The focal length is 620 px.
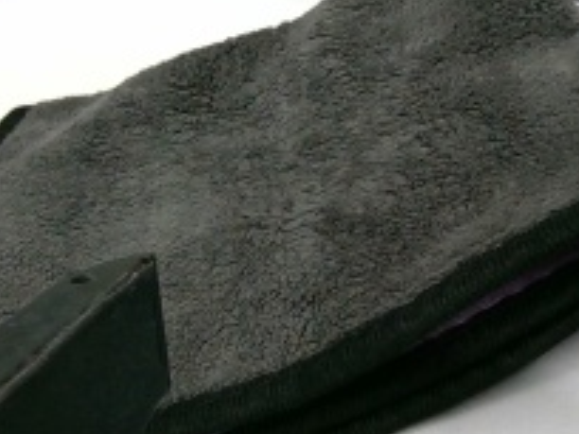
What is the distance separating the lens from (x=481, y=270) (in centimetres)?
12.9

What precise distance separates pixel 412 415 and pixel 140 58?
22.7 cm

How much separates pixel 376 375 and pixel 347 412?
1.0cm

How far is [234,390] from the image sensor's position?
0.466 feet

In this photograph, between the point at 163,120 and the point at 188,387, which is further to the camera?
the point at 163,120

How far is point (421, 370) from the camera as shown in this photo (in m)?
0.14

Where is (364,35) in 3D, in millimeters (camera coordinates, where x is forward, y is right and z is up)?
(200, 25, 59)

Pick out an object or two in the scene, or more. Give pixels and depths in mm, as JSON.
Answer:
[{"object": "towel", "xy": [373, 217], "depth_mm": 155}]

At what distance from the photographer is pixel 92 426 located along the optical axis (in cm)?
7.7

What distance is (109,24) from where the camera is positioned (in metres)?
0.34

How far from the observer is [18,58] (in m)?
0.35

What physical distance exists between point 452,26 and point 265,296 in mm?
100

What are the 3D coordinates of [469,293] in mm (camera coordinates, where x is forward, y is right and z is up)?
(129, 39, -17)

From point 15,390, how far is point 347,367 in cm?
8.2

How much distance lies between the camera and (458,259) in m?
0.13

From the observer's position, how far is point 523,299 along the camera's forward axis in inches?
5.32

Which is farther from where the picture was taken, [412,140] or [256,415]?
[412,140]

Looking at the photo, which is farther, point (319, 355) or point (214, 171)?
point (214, 171)
